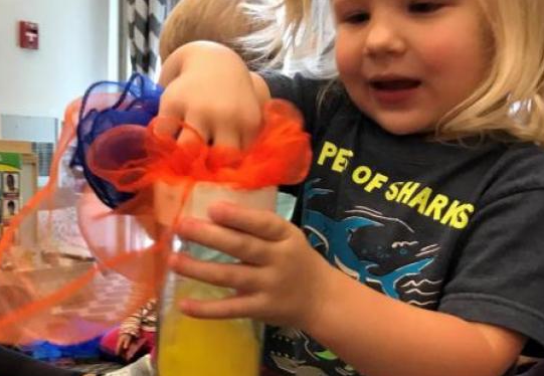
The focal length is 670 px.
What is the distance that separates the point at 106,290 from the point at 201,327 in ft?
0.26

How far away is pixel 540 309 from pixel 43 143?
9.57 ft

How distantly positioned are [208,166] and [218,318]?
0.07 metres

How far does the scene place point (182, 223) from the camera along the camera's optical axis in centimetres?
29

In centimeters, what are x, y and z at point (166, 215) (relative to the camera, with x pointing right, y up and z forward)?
(-5, -1, 31)

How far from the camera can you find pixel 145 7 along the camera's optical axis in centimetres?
315

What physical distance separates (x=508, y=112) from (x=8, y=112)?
283 centimetres

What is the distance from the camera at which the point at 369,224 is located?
20.5 inches

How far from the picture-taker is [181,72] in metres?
0.41

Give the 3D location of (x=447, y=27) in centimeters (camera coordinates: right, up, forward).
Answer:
(13, 11, 48)

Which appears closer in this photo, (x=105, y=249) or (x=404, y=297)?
(x=105, y=249)

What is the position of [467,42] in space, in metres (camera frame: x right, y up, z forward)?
(0.14, 0.11, 0.48)

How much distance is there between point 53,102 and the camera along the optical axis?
3132 millimetres

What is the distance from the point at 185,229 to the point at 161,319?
0.25 ft

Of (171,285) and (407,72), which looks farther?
(407,72)

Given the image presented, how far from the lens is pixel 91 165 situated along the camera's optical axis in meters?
0.37

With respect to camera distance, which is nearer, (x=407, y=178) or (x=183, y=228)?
(x=183, y=228)

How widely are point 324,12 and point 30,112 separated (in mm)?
2712

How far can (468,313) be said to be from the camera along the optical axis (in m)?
0.40

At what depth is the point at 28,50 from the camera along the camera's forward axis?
3.01 m

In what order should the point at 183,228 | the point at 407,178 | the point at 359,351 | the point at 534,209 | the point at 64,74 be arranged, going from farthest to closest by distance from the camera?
the point at 64,74, the point at 407,178, the point at 534,209, the point at 359,351, the point at 183,228

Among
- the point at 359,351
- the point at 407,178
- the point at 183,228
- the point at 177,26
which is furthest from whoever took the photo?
the point at 177,26

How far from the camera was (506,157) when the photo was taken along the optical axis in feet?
1.58
